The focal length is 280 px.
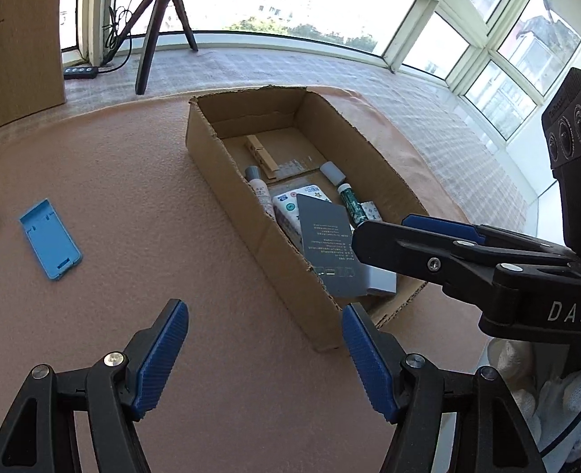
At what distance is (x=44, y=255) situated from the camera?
0.161 metres

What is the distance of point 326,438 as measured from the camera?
0.591 ft

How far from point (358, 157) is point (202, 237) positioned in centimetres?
20.1

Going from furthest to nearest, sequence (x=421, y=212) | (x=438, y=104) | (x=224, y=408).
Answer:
(x=438, y=104), (x=421, y=212), (x=224, y=408)

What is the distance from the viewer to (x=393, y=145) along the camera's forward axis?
17.90 inches

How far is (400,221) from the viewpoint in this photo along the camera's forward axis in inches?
11.73

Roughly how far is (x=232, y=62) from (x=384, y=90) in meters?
0.425

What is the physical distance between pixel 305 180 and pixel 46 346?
1.005ft

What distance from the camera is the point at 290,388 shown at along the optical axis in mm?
194

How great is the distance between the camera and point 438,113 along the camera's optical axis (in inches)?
29.58

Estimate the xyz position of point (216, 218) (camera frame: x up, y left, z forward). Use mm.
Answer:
(17, 69, 248)

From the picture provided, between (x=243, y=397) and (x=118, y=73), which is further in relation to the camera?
(x=118, y=73)

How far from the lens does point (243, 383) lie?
185mm

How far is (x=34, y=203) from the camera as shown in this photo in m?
0.178

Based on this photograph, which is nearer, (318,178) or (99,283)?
(99,283)

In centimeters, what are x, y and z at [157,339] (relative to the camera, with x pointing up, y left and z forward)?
(-3.5, 4.4, 8.0)

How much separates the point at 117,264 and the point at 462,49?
1649 millimetres

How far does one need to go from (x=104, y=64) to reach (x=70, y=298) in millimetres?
397

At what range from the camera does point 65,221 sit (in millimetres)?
186

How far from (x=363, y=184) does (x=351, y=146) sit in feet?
0.158

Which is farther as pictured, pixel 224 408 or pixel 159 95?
pixel 159 95

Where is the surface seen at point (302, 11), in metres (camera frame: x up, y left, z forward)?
(0.549, -0.046, 0.507)

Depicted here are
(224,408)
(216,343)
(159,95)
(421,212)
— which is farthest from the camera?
(159,95)
